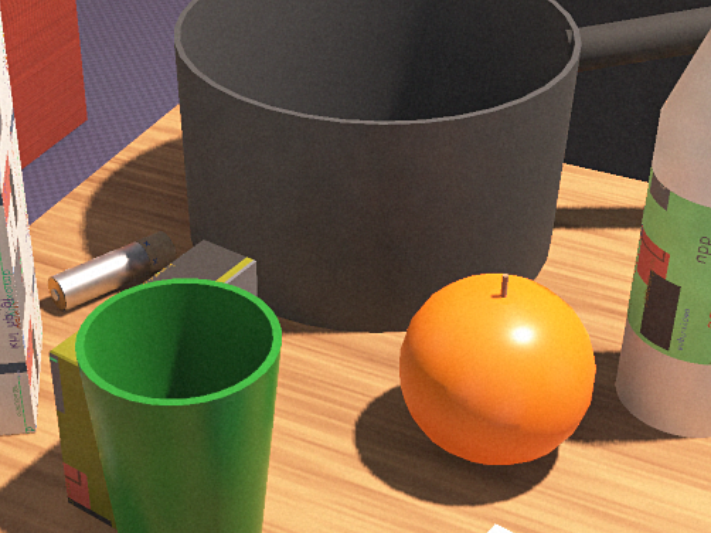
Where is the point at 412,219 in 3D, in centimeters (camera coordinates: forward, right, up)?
(59.6, 2.6, 2.2)

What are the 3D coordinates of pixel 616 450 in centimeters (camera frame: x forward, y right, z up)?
(57.0, 11.1, -7.8)

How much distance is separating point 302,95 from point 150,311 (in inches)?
12.65

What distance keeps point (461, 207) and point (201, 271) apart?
132 mm

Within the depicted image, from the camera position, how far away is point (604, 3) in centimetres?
92.1

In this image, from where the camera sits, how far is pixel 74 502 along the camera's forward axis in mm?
530

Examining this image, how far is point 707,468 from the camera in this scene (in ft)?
1.844

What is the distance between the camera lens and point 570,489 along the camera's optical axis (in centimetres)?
54.9

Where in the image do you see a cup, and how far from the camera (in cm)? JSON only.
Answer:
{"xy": [184, 447], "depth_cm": 42.4}

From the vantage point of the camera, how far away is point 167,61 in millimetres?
2801

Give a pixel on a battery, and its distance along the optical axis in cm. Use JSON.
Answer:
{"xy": [111, 271], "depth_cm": 64.4}

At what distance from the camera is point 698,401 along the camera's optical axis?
1.859ft

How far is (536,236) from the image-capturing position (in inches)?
25.66

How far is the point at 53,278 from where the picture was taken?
63.4cm
